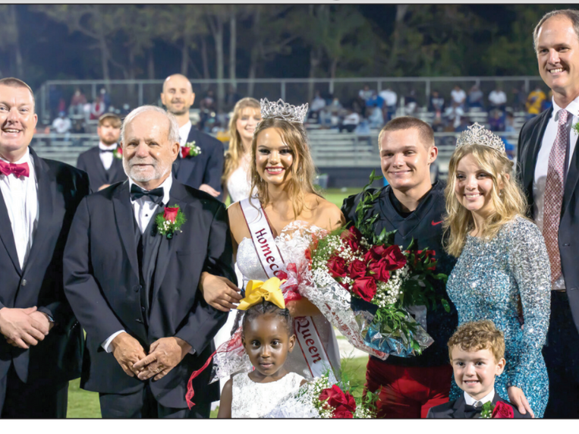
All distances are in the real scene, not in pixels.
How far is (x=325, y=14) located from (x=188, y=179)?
64.7ft

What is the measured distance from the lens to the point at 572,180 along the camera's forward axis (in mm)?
3320

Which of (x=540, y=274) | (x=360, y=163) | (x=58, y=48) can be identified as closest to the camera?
(x=540, y=274)

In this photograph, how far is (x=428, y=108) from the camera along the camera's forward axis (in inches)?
849

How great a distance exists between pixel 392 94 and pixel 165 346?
18923 mm

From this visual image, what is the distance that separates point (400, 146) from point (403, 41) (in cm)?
2156

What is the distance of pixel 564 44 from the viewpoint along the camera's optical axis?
337 cm

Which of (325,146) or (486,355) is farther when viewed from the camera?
(325,146)

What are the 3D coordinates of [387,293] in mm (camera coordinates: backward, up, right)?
(-3346, -314, 404)

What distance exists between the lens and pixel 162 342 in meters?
3.36

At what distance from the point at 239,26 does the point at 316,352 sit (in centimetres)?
2193

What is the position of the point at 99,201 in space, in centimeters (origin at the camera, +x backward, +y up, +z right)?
(-343, 7, -80)

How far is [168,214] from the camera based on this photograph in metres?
3.35

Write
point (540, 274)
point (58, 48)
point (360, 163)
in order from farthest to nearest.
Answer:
point (58, 48) > point (360, 163) > point (540, 274)

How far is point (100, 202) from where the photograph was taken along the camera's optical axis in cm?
343

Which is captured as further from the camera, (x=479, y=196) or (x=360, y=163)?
(x=360, y=163)

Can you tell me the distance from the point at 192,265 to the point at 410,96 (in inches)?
742

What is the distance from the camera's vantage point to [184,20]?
2503 cm

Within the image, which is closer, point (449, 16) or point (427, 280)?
point (427, 280)

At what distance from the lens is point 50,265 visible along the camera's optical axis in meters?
3.51

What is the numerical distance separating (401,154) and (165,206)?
3.31 ft

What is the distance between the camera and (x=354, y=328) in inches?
135

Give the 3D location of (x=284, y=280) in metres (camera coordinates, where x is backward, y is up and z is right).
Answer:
(-3.43, -0.27, -0.02)
